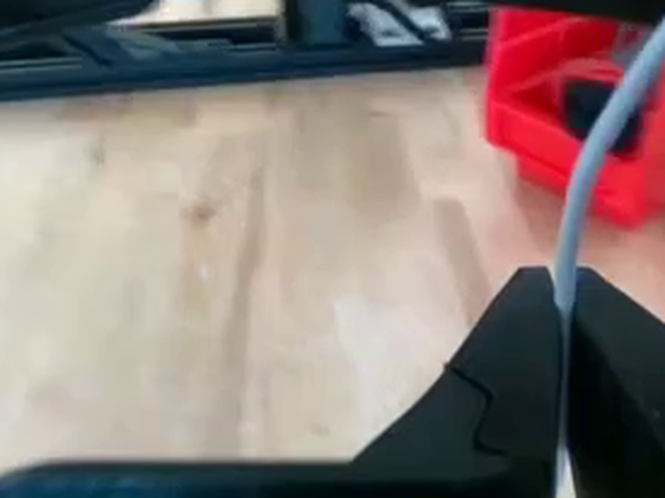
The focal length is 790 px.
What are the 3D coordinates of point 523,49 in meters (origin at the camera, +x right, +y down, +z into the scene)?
(0.097, -0.101, 0.385)

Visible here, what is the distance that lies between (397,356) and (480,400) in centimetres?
25.6

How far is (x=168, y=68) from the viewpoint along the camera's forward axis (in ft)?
1.739

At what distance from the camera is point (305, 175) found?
434 millimetres

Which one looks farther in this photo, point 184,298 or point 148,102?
point 148,102

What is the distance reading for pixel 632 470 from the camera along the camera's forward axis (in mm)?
69

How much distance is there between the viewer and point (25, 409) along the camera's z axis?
1.058 feet

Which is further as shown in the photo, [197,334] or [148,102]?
[148,102]

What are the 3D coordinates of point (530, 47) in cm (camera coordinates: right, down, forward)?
(10.1, -10.3, 38.7)

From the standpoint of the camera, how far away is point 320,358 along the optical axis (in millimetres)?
326

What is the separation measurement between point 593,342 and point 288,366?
25.2 centimetres

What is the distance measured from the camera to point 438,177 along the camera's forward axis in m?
0.423

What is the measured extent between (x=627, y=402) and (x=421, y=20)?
49.4cm

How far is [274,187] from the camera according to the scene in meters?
0.428

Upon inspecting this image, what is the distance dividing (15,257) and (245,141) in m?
0.135

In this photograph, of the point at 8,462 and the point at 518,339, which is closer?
the point at 518,339

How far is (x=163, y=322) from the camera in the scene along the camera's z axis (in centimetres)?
35.4

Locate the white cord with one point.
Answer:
[656, 47]
